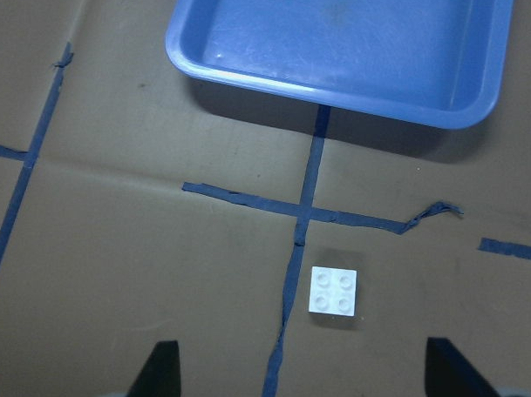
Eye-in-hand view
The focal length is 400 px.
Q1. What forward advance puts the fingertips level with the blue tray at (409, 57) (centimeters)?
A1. 19.8

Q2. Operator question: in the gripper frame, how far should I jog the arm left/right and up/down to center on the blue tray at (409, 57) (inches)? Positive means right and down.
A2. +4.1, -6.5

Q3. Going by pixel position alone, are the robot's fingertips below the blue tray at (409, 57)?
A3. yes

